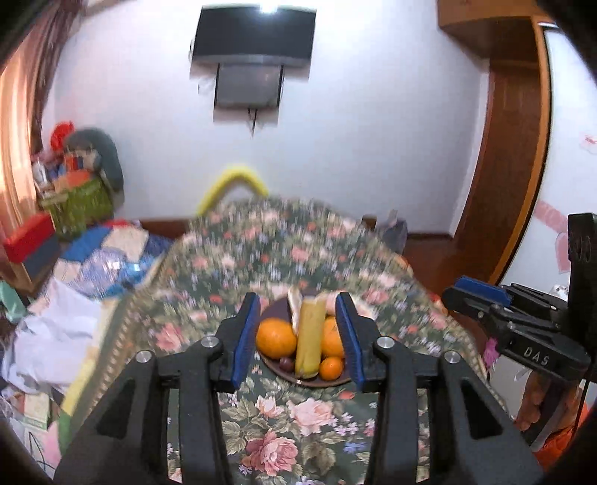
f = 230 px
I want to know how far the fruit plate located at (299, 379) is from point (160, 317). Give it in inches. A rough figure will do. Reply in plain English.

A string stretched from the fruit plate located at (299, 379) to point (160, 317) would measure 10 inches.

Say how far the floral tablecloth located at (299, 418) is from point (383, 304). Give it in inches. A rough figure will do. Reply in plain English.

The floral tablecloth located at (299, 418) and point (383, 304) sit about 12 inches from each other.

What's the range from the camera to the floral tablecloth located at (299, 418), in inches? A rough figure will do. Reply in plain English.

Seen from the camera, the floral tablecloth located at (299, 418) lies at a depth of 9 inches.

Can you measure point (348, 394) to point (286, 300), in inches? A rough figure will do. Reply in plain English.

As the crow flies, point (348, 394) to point (286, 300) is 8 inches.

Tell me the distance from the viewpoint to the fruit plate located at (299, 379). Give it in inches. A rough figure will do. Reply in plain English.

In camera coordinates, the fruit plate located at (299, 379) has a depth of 11 inches.

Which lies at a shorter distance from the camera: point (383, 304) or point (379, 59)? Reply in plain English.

Looking at point (383, 304) and point (379, 59), what sits nearer the lens is point (383, 304).

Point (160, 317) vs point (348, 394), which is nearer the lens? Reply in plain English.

Depth-wise, of point (160, 317) and point (348, 394), the nearer is point (348, 394).

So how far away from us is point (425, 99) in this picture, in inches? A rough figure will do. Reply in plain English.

Along the camera's viewing axis, point (425, 99) is 54 inches out.

